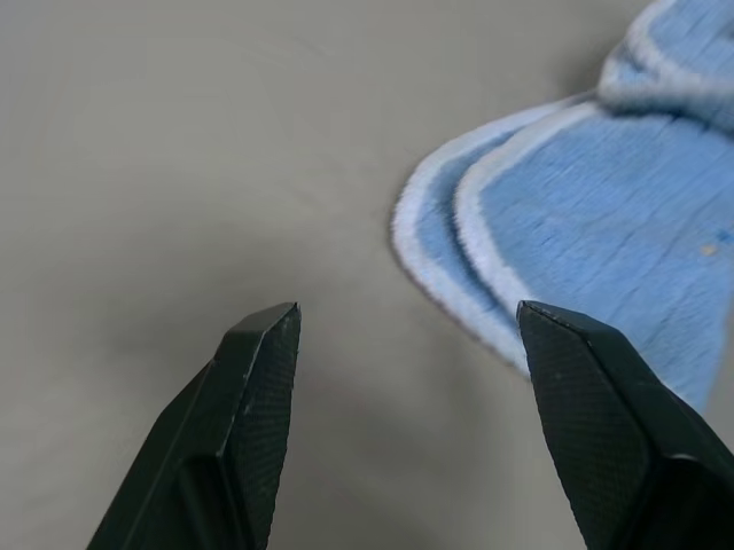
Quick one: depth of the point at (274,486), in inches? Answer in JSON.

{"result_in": 3.1}

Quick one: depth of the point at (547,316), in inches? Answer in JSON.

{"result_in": 3.5}

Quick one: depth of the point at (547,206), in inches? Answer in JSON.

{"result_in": 6.1}

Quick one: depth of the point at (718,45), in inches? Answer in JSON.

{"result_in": 7.1}

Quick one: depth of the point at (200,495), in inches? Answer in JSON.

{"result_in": 2.4}

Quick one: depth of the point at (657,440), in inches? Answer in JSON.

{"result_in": 2.3}

